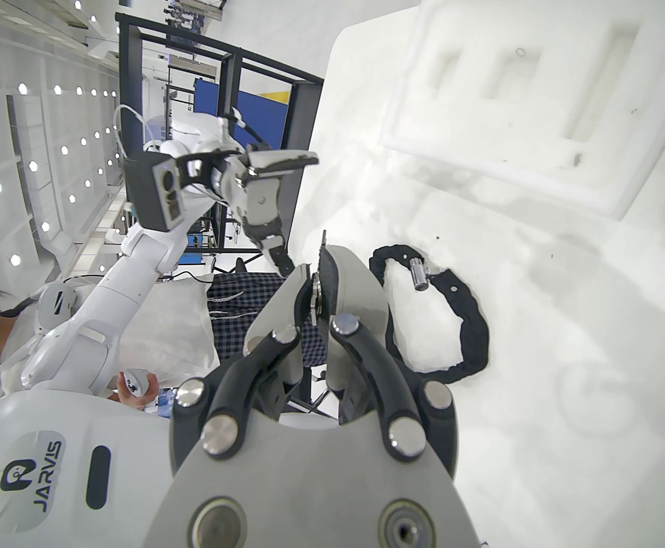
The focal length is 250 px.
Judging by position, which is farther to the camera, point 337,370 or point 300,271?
point 300,271

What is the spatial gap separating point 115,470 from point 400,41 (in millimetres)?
729

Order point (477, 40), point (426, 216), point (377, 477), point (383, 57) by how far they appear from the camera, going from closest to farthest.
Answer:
point (377, 477), point (477, 40), point (426, 216), point (383, 57)

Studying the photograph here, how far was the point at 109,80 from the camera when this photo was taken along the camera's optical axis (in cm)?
469.7

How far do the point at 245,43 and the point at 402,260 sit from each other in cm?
420.8

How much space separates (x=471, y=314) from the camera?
11.79 inches

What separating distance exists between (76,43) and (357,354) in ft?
21.336

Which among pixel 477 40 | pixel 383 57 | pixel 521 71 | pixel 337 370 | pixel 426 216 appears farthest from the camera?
pixel 383 57

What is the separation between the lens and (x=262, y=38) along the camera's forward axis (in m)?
2.663

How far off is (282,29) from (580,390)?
10.122ft

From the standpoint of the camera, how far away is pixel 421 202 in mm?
379

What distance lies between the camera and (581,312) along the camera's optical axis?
0.220 m

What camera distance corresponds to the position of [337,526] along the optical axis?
43 millimetres

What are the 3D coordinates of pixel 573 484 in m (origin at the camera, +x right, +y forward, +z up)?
(0.251, 0.212, -0.231)

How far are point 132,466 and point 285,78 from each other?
4.588 feet

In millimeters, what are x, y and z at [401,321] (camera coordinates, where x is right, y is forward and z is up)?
(125, 413, -104)

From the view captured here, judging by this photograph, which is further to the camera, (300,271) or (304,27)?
(304,27)

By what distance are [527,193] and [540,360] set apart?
0.181 m

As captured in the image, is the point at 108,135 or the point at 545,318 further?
the point at 108,135

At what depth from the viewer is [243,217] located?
0.273m

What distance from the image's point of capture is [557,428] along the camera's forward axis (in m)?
0.230

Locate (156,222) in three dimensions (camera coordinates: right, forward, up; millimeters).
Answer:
(-162, 230, 35)

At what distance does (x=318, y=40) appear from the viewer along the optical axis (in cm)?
169.2
